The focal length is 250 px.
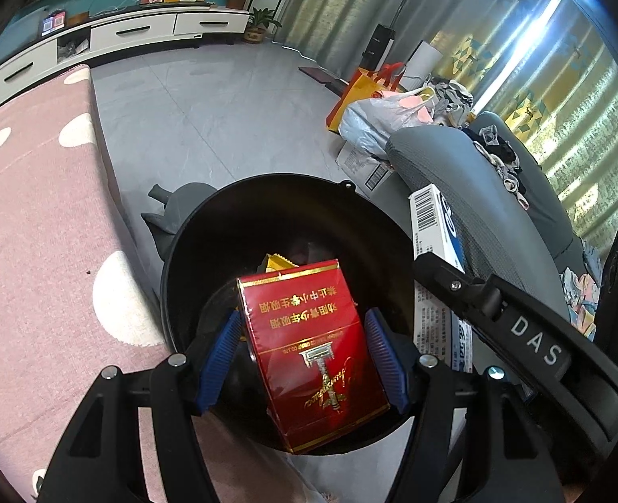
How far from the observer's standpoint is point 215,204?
168 millimetres

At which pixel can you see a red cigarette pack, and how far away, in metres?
(312, 354), 0.106 metres

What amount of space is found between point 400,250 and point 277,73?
1.673 metres

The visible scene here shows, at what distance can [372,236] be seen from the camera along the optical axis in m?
0.252

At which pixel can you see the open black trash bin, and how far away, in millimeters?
[192, 250], 157 millimeters

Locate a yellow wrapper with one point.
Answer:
(277, 262)

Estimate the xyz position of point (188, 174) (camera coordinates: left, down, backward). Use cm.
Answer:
(37.8, -24.3, -68.4)

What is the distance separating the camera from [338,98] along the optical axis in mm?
1431

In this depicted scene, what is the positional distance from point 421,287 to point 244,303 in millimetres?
103

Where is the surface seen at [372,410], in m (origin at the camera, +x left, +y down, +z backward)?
(-0.032, 0.080, -0.102)

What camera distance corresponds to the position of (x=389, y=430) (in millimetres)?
122

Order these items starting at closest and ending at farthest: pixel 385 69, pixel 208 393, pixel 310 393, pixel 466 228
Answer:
pixel 208 393 < pixel 310 393 < pixel 466 228 < pixel 385 69

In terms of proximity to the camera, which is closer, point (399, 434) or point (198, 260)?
point (198, 260)

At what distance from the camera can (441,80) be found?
84.3 cm

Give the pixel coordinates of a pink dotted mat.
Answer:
(44, 234)

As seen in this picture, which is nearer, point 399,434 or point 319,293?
point 319,293

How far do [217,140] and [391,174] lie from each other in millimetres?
627

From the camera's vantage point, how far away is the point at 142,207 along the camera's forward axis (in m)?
0.570

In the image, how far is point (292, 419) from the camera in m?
0.091

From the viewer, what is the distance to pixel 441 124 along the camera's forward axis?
2.975ft

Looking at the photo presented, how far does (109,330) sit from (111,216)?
0.085 m
